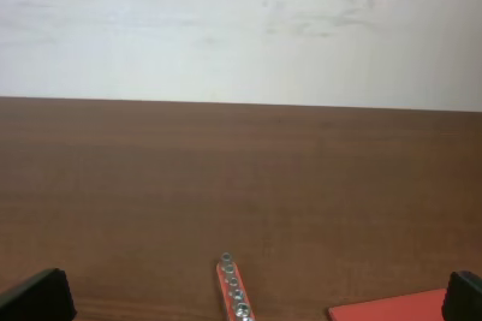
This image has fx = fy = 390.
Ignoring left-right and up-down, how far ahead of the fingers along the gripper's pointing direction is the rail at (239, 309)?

12.9 centimetres.

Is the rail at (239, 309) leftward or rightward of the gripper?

Left, I think.

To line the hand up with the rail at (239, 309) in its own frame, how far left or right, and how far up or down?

Shift 1.1 centimetres left and 14.8 centimetres down.

